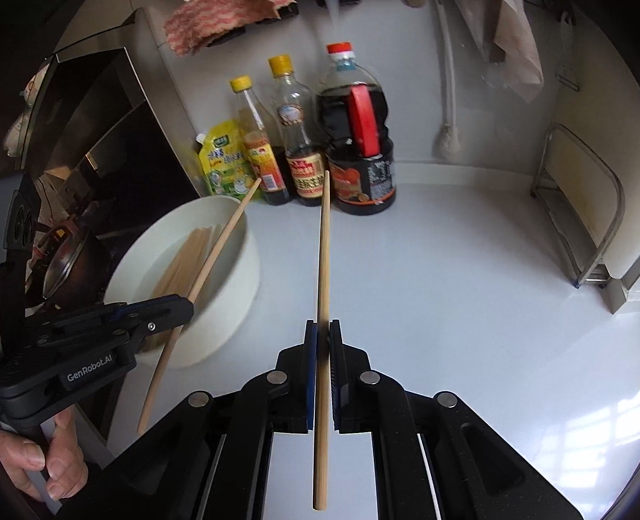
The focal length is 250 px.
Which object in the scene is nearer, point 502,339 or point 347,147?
point 502,339

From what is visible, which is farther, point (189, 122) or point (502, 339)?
point (189, 122)

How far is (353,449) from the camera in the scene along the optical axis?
18.0cm

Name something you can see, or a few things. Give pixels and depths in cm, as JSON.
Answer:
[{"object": "white countertop", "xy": [440, 300], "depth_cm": 26.1}]

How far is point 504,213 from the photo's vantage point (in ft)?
1.06

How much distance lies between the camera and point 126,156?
395 mm

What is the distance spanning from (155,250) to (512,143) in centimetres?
68.4

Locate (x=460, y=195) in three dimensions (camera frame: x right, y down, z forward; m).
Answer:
(0.241, -0.114, 0.370)

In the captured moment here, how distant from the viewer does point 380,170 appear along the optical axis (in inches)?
12.75

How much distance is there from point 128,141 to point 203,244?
1.021 feet

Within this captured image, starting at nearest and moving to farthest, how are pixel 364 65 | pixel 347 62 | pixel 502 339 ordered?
pixel 502 339 → pixel 347 62 → pixel 364 65

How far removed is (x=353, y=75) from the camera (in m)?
0.24

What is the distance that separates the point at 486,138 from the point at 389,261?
28.3 cm

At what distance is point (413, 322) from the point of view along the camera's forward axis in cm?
25.3

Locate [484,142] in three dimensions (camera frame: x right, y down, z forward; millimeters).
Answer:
(277, -204, 319)

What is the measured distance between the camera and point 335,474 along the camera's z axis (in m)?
0.17

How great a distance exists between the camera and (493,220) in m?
0.32

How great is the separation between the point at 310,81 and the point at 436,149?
23.8 centimetres
